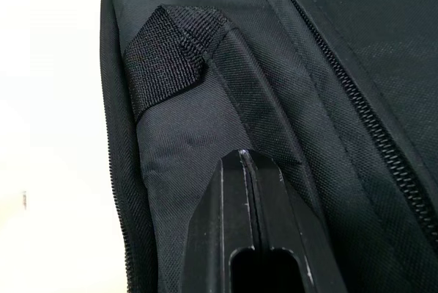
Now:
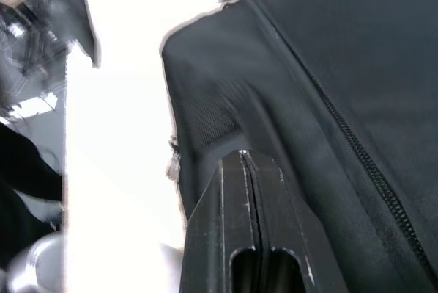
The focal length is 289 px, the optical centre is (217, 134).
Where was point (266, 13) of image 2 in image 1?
out of view
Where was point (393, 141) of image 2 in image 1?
[402, 78]
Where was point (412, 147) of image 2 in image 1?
[429, 84]
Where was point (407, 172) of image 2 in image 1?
[425, 117]
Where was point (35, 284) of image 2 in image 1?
out of view
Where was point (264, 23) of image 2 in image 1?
out of view
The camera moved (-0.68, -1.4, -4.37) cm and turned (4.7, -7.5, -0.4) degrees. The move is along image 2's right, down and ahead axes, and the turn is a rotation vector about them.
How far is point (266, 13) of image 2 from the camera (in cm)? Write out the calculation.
Match in image 1: out of view, so can't triangulate
Depth by eye ≈ 23.0 cm
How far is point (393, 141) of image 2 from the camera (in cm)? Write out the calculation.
Match in image 1: (402, 78)
Lens distortion: small
Corrected for the turn = (402, 78) rotated by (-4.7, 7.5, 0.4) degrees = (458, 99)
Disparity in x = 458 − 393 = 65 px
Pixels from centre = 458 − 217 = 241 px
Depth = (focal length × move right − pixels from centre × move ahead) / disparity = (289 × (-0.68) − 241 × (-4.37)) / 65 = (-196.52 − (-1053.17)) / 65 = 856.65 / 65 = 13.2 cm
